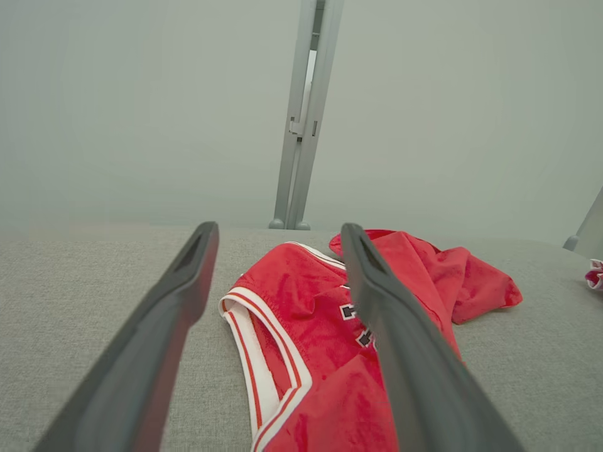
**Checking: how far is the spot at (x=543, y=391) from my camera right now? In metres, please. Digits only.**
0.288

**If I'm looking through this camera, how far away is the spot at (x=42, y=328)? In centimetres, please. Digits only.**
24.3

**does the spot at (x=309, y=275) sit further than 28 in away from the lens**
Nope

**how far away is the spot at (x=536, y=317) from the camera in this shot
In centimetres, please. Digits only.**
38.6

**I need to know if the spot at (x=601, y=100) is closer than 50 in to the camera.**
Yep

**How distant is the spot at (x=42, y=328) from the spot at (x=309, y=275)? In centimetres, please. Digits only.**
24.8

